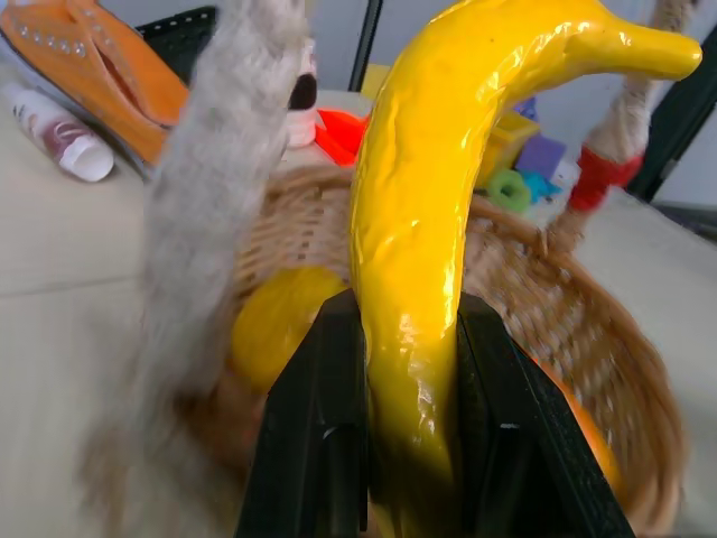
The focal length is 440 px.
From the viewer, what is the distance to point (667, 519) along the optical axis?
0.394ft

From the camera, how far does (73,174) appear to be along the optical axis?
1.133 feet

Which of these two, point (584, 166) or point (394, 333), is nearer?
point (394, 333)

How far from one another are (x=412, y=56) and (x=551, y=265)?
17.1cm

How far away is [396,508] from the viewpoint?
70mm

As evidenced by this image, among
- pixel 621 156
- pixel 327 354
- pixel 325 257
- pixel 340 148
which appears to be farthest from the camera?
pixel 340 148

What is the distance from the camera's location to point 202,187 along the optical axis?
0.244 feet

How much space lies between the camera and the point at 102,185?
0.34m

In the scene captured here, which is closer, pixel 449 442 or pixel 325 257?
pixel 449 442

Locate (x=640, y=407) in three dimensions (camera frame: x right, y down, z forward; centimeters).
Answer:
(10.8, 5.3, 16.8)

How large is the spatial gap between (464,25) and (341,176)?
0.14 meters

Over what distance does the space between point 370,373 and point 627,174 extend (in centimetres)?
17.6

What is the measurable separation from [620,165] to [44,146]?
0.39 m

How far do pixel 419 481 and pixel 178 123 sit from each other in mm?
71

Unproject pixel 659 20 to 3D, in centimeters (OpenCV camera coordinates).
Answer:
(10.3, -8.6, 15.0)

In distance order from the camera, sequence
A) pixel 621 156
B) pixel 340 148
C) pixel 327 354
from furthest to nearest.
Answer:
pixel 340 148, pixel 621 156, pixel 327 354

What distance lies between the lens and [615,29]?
0.10 metres

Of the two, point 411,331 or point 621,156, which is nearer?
point 411,331

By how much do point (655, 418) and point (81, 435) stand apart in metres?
0.23

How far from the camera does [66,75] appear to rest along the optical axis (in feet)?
1.05

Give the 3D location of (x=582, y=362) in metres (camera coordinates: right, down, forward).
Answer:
(0.107, 0.044, 0.212)

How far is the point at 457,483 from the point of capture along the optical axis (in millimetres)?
66

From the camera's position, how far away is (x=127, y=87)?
12.75 inches
